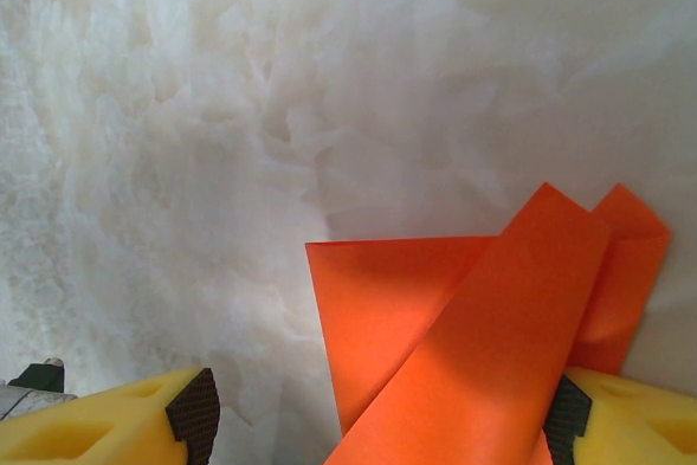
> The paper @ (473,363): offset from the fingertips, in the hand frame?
right by 1.8 cm, up by 0.8 cm, back by 0.1 cm
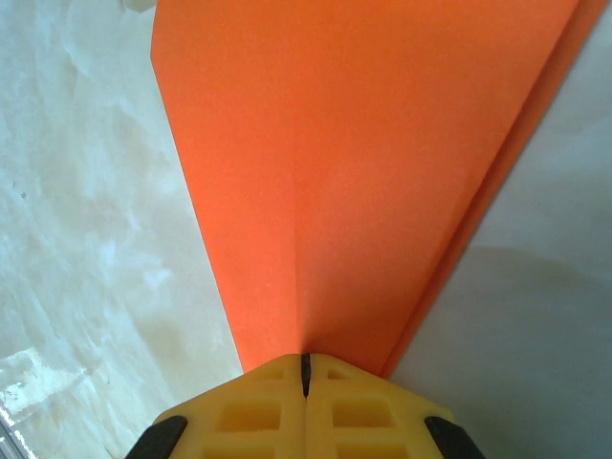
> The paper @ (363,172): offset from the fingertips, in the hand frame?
right by 1.1 cm, up by 5.1 cm, forward by 0.4 cm
